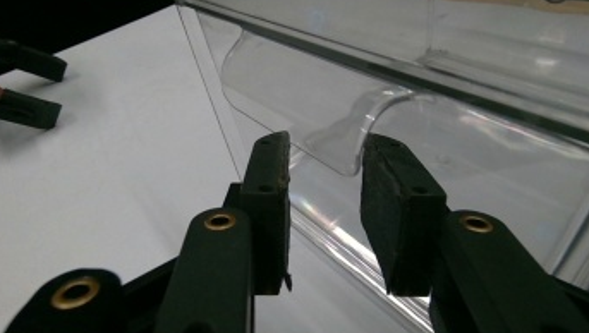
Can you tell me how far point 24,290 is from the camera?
0.194 m

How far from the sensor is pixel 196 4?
0.421 ft

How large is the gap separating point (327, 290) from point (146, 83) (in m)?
0.268

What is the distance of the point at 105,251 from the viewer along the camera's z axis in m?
0.204

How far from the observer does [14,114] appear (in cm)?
28.4

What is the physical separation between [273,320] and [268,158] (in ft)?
0.318

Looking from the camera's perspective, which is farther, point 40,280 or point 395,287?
point 40,280

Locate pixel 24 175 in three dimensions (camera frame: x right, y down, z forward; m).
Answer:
(-0.194, 0.007, 0.267)

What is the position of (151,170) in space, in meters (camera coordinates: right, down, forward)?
(-0.095, 0.003, 0.248)

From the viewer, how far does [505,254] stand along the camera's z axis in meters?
0.062

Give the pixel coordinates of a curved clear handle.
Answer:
(337,131)

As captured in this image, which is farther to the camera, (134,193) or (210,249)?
(134,193)

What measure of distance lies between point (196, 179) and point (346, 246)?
0.107m

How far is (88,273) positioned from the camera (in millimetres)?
63

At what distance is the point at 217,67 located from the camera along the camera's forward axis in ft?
0.510

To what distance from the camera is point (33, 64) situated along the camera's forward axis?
0.357 meters

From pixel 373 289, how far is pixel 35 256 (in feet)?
0.608

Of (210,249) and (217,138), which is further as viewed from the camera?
(217,138)
